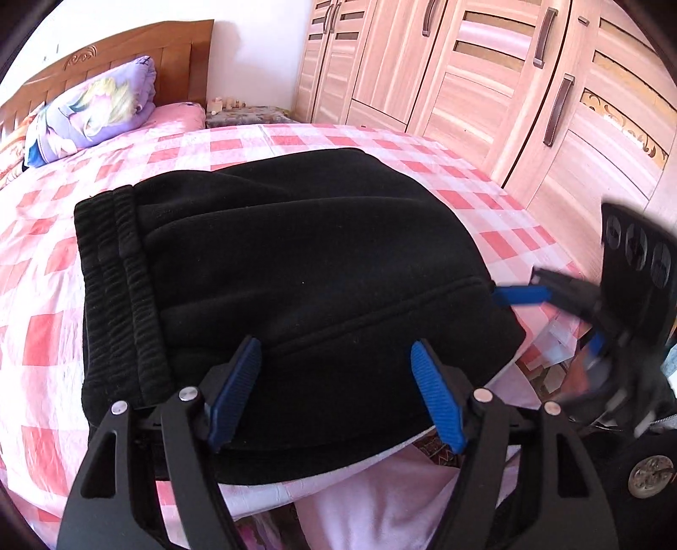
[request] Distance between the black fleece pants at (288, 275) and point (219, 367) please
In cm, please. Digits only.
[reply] 7
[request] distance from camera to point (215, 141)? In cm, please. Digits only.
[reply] 39
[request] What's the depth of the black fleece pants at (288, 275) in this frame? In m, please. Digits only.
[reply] 0.14
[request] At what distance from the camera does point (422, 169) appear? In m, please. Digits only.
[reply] 0.45
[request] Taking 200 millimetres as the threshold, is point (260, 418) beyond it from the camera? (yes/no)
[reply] No.
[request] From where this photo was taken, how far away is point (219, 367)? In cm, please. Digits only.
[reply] 8
